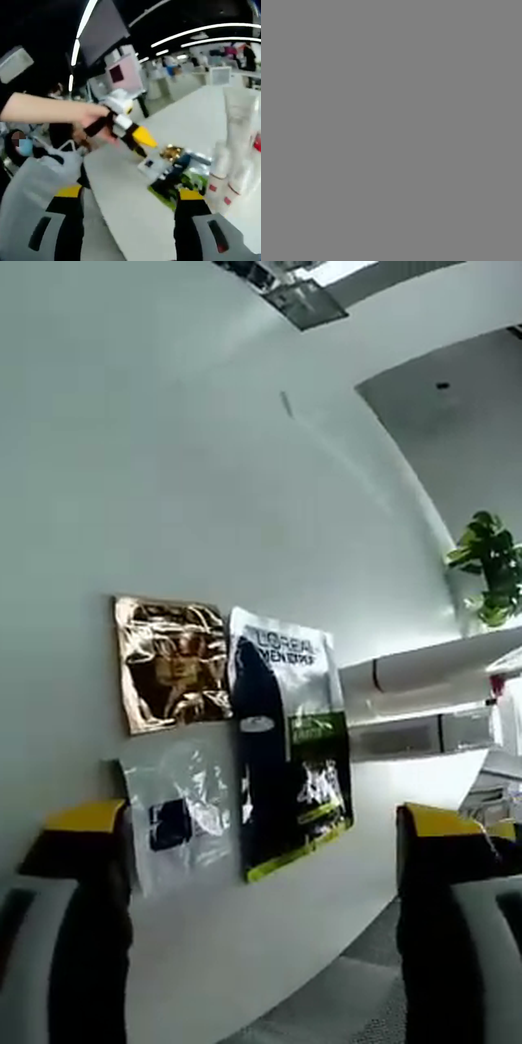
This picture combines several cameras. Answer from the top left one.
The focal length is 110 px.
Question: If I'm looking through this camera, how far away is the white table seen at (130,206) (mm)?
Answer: I'd say 206mm.

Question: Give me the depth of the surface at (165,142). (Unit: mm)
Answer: Estimated at 372mm.

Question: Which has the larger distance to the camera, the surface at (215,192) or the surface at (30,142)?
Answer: Probably the surface at (30,142).

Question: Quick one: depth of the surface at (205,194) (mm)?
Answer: It's roughly 151mm from the lens.

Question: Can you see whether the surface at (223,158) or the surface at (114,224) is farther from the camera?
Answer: The surface at (114,224) lies farther out.

